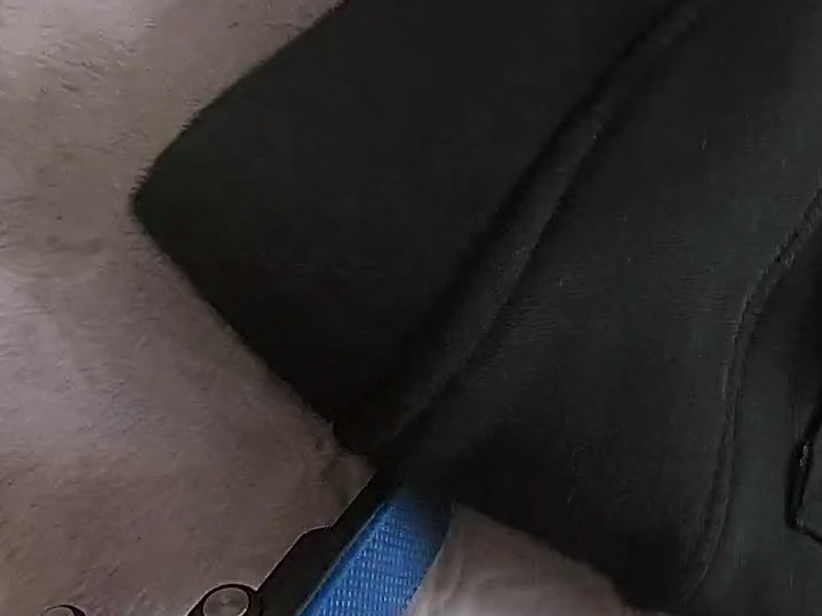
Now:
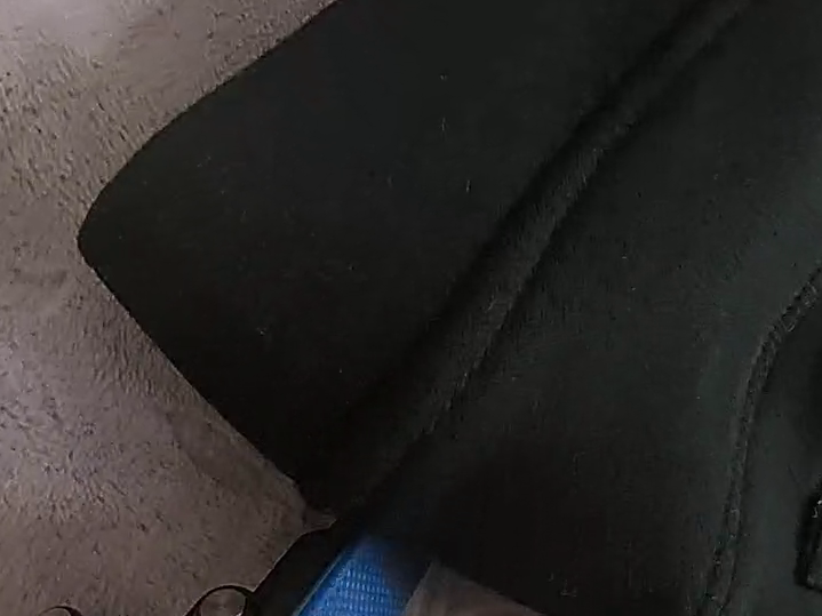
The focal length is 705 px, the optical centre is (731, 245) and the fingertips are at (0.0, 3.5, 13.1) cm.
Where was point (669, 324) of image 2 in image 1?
[653, 283]
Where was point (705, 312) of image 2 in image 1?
[694, 275]
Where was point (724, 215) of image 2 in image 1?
[700, 184]
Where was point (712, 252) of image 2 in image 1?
[691, 217]
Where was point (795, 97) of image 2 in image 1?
[764, 77]
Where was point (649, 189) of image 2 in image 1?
[633, 161]
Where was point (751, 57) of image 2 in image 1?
[723, 41]
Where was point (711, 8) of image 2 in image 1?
[688, 5]
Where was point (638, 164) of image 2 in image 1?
[622, 138]
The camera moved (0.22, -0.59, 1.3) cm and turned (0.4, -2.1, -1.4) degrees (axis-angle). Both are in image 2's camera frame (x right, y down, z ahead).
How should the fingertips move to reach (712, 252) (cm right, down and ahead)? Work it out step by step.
Match in image 1: (691, 217)
Lens distortion: small
With the camera's turn undone = (691, 217) rotated by (-0.4, 2.1, 1.4) degrees = (718, 221)
Shift in y = 221 − 252 = -31 px
Pixels from centre = 221 − 245 = -24 px
Depth = (focal length × move down − pixels from centre × move ahead) ÷ shift = (705 × (-0.59) − (-24) × 1.3) ÷ (-31) = (-415.95 − (-31.2)) ÷ (-31) = -384.75 ÷ (-31) = 12.4 cm
Right of the camera = (x − centre x) × depth ÷ focal length = (712 − 731) × 12.4 ÷ 705 = -0.3 cm
Down from the camera = (y − centre y) × depth ÷ focal length = (252 − 245) × 12.4 ÷ 705 = 0.1 cm
From the fingertips = (right, down, depth) − fingertips = (-0.3, 0.1, 12.4) − (0.0, 3.5, 13.1) = (-0.3, -3.4, -0.7) cm
Between the fingers? no
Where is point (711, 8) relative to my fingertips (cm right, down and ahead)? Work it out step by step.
Match in image 1: (688, 5)
Lens distortion: too large to triangulate
Depth ≈ 12.2 cm
Right of the camera ≈ -0.4 cm
Down from the camera ≈ -4.3 cm
From the fingertips = (right, down, depth) − fingertips = (-0.4, -4.3, 12.2) − (0.0, 3.5, 13.1) = (-0.4, -7.8, -0.9) cm
Between the fingers? no
